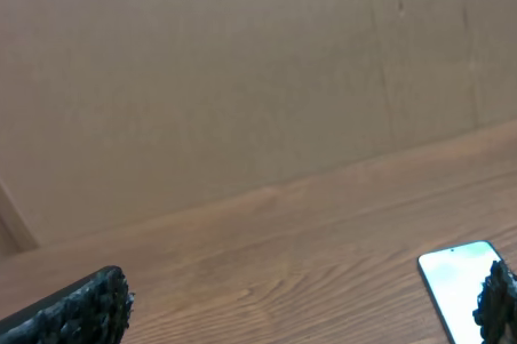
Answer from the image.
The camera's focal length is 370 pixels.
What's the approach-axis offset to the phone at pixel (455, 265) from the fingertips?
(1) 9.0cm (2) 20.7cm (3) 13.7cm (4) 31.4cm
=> 2
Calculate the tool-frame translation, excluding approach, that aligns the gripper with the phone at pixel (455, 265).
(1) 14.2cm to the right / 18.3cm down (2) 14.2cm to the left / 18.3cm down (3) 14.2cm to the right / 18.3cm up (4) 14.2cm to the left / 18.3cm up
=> 1
